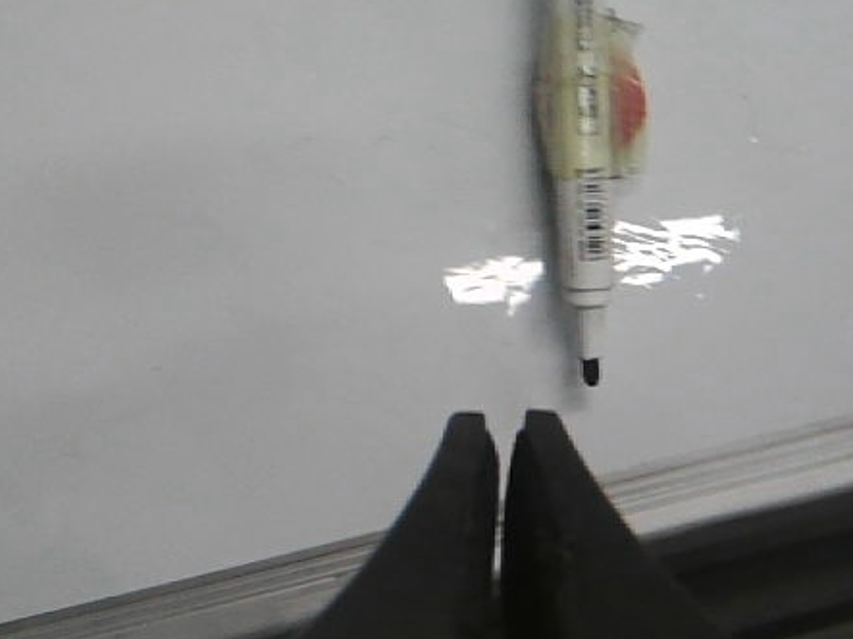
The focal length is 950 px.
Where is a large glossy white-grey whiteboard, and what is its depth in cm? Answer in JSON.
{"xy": [216, 235], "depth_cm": 24.8}
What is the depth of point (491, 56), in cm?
25.5
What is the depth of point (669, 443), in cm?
26.9
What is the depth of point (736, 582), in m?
0.370
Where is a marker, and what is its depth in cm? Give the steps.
Position in the image: (588, 139)
Opposite edges: (540, 113), (644, 113)
Size in the image = 644 - 540 = 104 px
True size ≈ 2.8 cm
Distance = focal length · true size / size in the image = 950 · 2.8 / 104 = 25.6 cm
